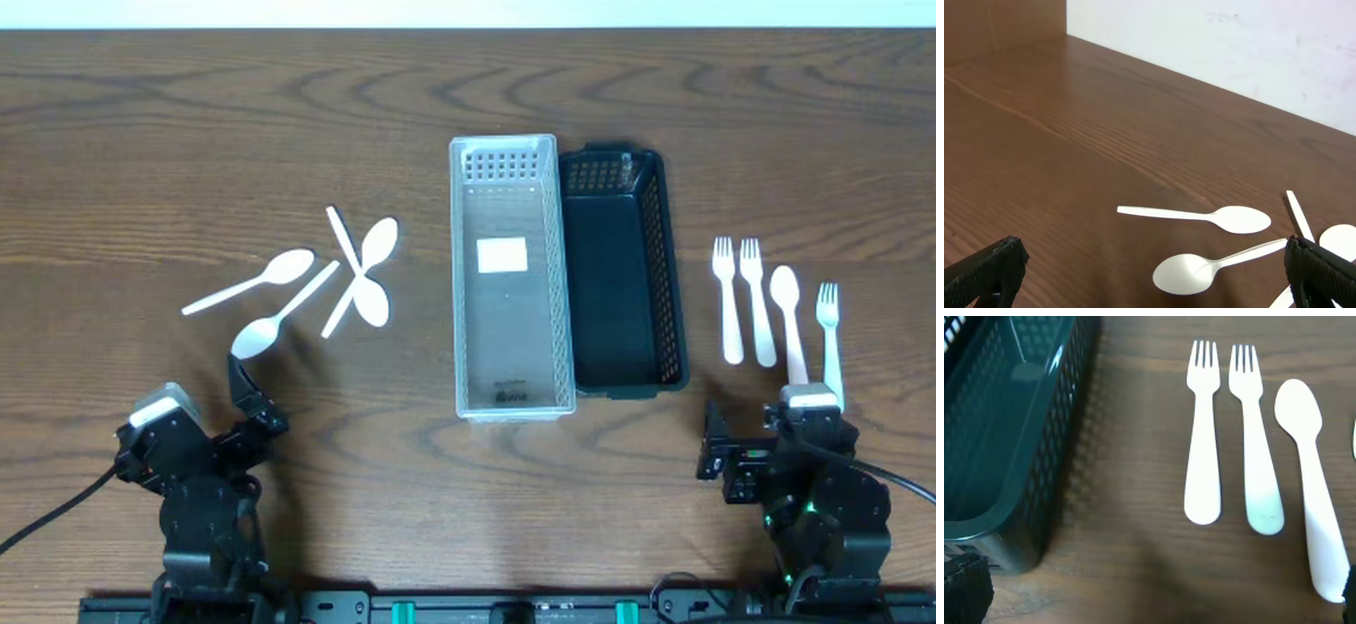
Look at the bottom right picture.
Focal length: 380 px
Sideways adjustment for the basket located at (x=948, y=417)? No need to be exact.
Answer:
Approximately 16 cm to the left.
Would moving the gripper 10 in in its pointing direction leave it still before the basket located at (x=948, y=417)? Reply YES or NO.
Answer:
NO
